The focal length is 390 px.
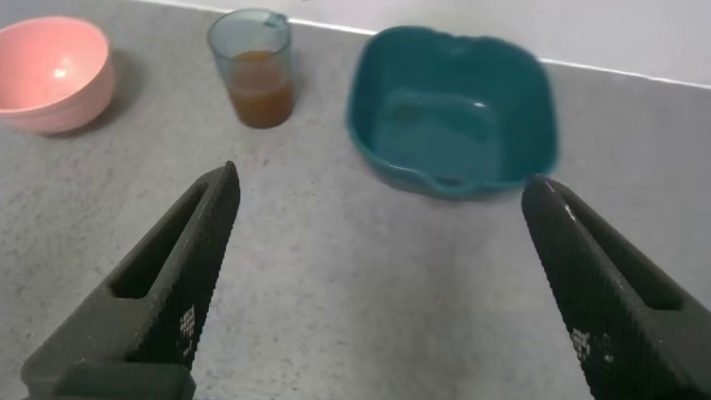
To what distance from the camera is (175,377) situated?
0.202 ft

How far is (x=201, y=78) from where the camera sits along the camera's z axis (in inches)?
20.09

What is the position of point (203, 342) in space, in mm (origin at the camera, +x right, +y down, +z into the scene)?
(-135, 127, 343)

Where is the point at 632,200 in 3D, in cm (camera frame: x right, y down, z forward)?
(31.5, 0.0, 44.6)

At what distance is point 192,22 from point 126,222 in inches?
13.07

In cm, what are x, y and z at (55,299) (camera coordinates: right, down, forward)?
(-27.9, 9.3, 35.4)

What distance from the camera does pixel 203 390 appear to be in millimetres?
324

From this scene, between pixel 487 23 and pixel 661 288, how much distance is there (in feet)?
1.752

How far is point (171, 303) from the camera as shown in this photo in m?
0.077

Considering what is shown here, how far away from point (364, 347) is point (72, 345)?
0.309 metres

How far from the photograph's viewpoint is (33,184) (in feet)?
1.360

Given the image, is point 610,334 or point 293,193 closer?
point 610,334

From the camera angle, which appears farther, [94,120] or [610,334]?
[94,120]

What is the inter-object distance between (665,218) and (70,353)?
1.777ft

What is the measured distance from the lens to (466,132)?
483 mm

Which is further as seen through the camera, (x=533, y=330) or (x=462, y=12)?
(x=462, y=12)

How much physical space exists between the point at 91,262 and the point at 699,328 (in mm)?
443

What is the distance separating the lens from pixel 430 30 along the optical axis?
457 millimetres

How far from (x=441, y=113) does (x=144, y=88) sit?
383 mm

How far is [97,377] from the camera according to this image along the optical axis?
0.199ft

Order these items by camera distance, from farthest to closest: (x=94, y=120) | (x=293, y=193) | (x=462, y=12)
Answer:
(x=462, y=12) > (x=94, y=120) > (x=293, y=193)

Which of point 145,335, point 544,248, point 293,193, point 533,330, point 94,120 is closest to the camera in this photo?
point 145,335

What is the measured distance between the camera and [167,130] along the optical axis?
0.464 metres
